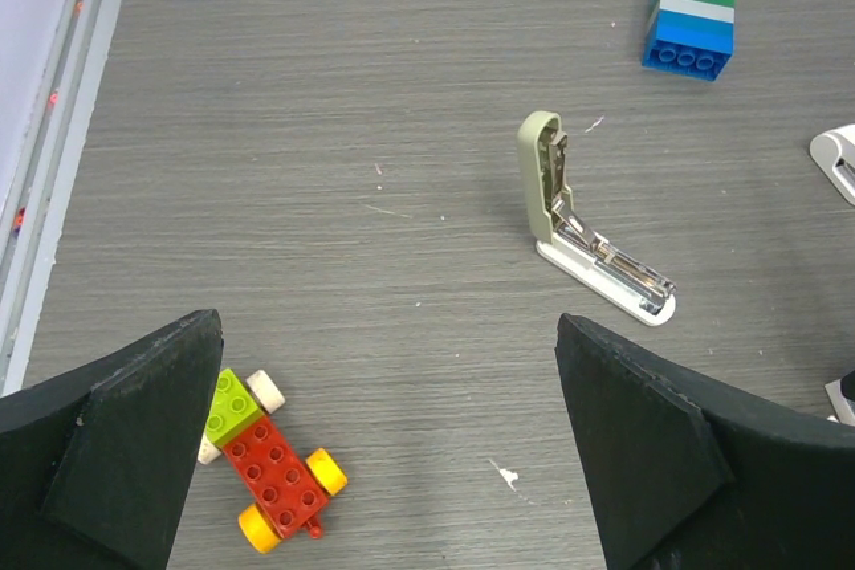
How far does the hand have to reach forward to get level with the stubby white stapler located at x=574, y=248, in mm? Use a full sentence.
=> Along where the gripper points, the separation between its tips and the stubby white stapler located at x=574, y=248 is 175 mm.
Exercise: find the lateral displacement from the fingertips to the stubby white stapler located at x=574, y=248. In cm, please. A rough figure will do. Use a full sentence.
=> Measured sideways from the fingers, the position of the stubby white stapler located at x=574, y=248 is 13 cm right.
